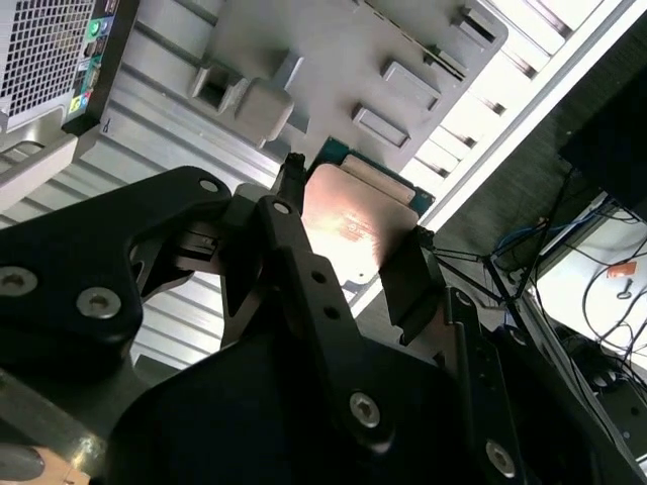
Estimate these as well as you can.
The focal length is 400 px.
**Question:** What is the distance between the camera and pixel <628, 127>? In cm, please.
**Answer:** 108.3 centimetres

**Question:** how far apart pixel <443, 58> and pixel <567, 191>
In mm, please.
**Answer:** 1228 millimetres

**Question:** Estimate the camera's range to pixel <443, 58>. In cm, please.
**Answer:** 33.2 centimetres

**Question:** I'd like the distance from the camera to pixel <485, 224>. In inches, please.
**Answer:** 56.4 inches

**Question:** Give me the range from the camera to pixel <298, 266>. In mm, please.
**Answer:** 85 millimetres

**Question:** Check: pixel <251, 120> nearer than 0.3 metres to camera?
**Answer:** yes

